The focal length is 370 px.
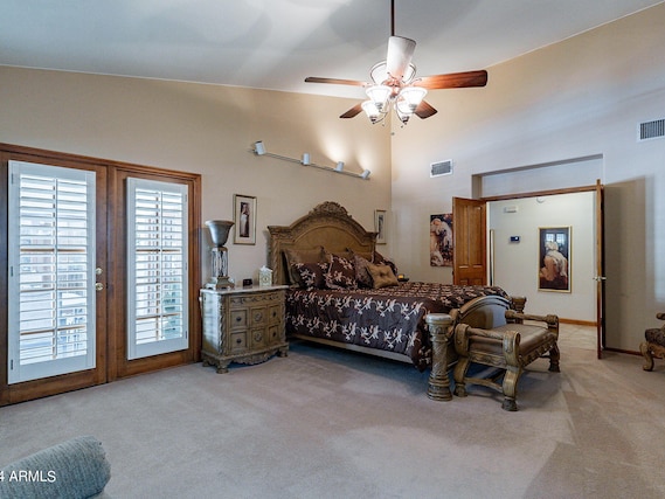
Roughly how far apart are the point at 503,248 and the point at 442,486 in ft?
21.9

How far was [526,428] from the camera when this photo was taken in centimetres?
262

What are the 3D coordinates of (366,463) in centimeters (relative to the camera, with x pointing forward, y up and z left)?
(223, -130, -21)

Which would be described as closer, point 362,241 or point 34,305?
point 34,305

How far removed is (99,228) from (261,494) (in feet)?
9.78

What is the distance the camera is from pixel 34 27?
2682 mm

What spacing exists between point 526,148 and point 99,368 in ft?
20.2

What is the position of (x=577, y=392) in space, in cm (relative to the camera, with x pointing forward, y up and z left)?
(330, -131, -226)

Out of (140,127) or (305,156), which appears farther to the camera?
(305,156)

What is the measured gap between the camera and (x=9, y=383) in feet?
10.5

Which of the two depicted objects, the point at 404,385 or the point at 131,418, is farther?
the point at 404,385

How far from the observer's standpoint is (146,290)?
13.1 feet

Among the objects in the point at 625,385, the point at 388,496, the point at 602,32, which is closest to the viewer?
the point at 388,496

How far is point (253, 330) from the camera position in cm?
424

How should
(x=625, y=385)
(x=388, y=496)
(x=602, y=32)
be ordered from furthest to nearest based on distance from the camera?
(x=602, y=32), (x=625, y=385), (x=388, y=496)

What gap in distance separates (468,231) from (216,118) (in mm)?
4121

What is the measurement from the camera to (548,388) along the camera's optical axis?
3401 millimetres

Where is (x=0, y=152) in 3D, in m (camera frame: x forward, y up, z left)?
(3.22, 0.82, 2.80)

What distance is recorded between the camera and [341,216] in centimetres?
609

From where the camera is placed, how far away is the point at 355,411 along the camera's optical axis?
117 inches

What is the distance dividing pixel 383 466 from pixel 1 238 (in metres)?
3.52

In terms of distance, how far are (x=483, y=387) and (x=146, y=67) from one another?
4.57 m

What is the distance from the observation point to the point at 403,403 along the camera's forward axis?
3120mm
